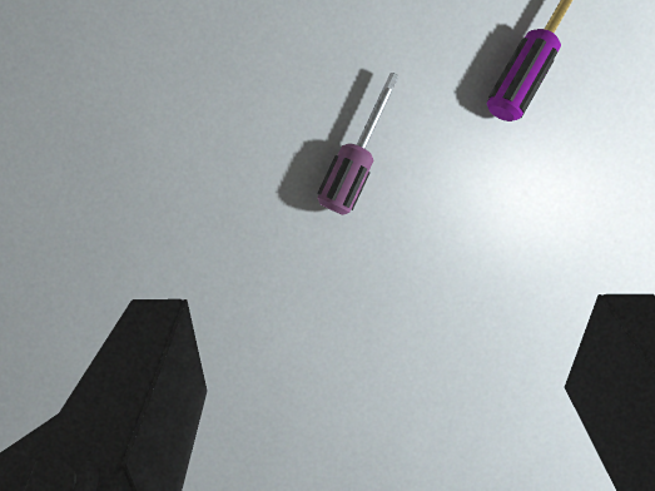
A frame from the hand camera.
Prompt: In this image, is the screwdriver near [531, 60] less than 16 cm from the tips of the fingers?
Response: no

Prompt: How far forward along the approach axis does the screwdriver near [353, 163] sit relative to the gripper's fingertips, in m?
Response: about 0.179 m

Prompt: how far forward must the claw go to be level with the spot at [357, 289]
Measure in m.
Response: about 0.166 m

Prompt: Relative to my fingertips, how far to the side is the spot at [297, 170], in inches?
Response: left: 1.1 in

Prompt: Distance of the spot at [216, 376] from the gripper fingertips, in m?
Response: about 0.218 m

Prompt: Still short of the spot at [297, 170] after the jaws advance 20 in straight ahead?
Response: no

